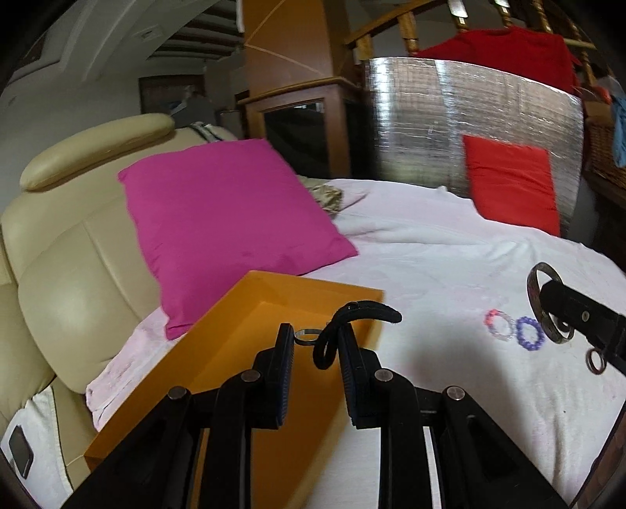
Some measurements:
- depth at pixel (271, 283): 35cm
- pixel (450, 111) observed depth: 68cm
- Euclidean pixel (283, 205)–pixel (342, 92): 61cm
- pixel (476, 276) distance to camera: 36cm
